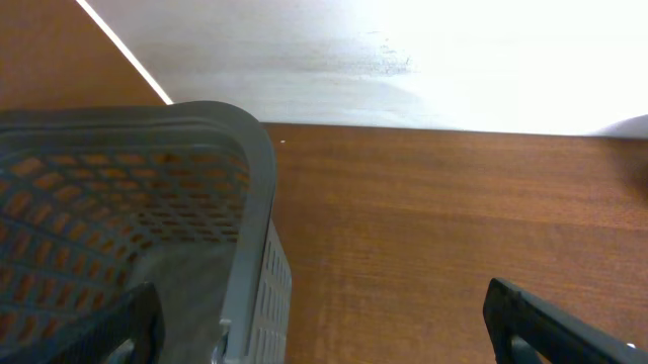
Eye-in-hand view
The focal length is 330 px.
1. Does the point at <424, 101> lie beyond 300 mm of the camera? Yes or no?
yes
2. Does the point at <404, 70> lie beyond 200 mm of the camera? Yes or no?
yes
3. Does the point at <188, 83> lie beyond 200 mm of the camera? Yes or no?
yes
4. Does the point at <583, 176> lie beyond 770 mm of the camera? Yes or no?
no
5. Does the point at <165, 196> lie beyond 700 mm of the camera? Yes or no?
no
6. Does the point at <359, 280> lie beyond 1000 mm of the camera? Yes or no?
no
